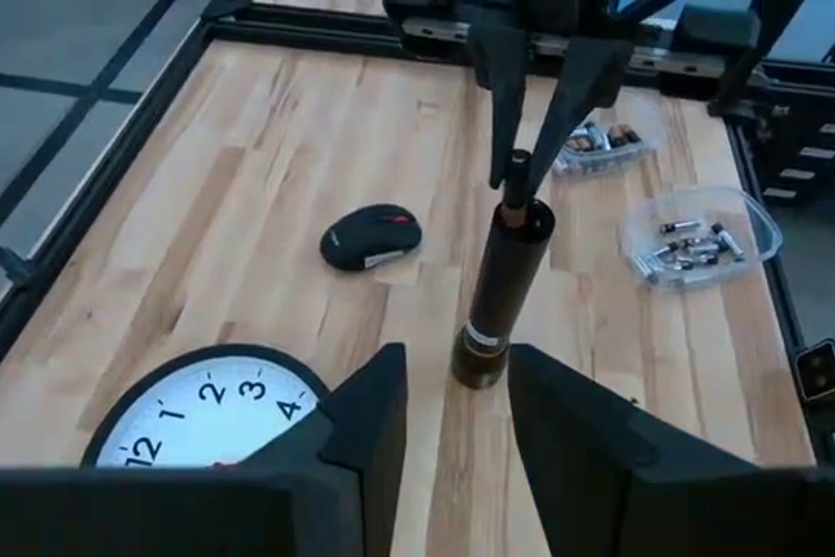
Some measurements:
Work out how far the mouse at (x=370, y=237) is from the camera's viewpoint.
521 millimetres
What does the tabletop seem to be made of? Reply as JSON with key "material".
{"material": "wood"}
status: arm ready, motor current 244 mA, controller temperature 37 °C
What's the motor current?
The motor current is 244 mA.
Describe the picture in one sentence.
Black robot grippers work over a wooden tabletop, one holding a small dark cylinder at the open end of a black tube, with a computer mouse, a clock and two clear containers of batteries nearby.
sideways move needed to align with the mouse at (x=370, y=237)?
left 59 millimetres
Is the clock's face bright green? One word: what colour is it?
White
